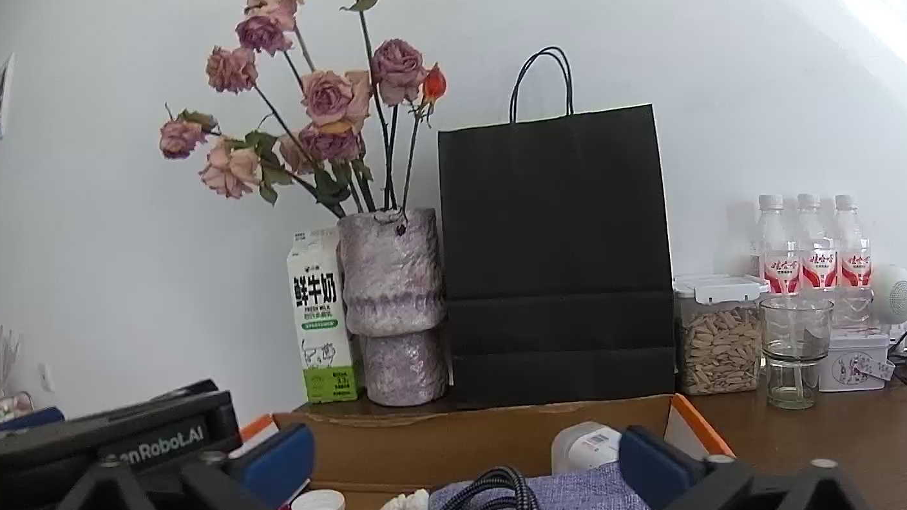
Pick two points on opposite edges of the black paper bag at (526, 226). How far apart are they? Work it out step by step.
Actual size ~ 24.6 cm
Edges: (443, 231), (665, 218)
Apparent size = sqrt((665 - 443)**2 + (231 - 218)**2) = 222 px
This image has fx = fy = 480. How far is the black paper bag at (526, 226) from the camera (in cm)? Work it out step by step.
Distance from the camera = focal length * actual size / apparent size = 480 * 24.6 / 222 = 53.2 cm
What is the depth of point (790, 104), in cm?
49.4
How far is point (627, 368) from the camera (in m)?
0.51
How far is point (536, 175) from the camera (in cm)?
51.3
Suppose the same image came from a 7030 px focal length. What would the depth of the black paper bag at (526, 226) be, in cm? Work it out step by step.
Distance from the camera = focal length * actual size / apparent size = 7030 * 24.6 / 222 = 779.0 cm
